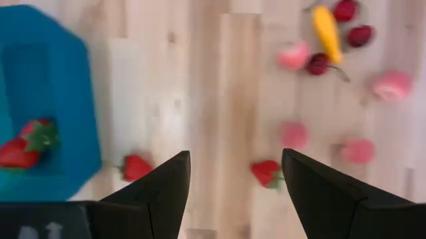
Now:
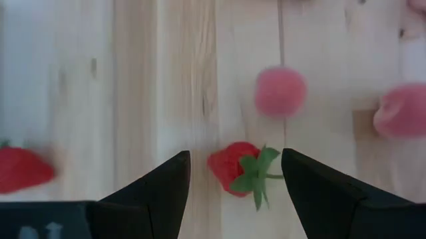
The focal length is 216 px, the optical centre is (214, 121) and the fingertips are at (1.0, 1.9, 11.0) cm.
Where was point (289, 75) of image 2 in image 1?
[298, 126]
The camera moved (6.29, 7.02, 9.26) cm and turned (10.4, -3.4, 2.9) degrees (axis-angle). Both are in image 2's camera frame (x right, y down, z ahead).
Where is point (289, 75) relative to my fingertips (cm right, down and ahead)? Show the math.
In image 1: (298, 126)
Lens distortion: small
Corrected for the turn = (298, 126) rotated by (-10.4, 3.4, -2.9) degrees = (316, 162)
Disparity in y = 162 − 75 = 87 px
Pixels from centre = 162 − 121 = 41 px
Depth = (focal length × move down − pixels from centre × move ahead) / disparity = (216 × 7.02 − 41 × 9.26) / 87 = (1516.32 − 379.66) / 87 = 1136.66 / 87 = 13.1 cm
Right of the camera = (x − centre x) × depth / focal length = (289 − 214) × 13.1 / 216 = 4.5 cm
Down from the camera = (y − centre y) × depth / focal length = (75 − 121) × 13.1 / 216 = -2.8 cm
Offset = (right, down, depth) − fingertips = (4.5, -2.8, 13.1) − (1.0, 1.9, 11.0) = (3.5, -4.7, 2.1) cm
Between the fingers? no
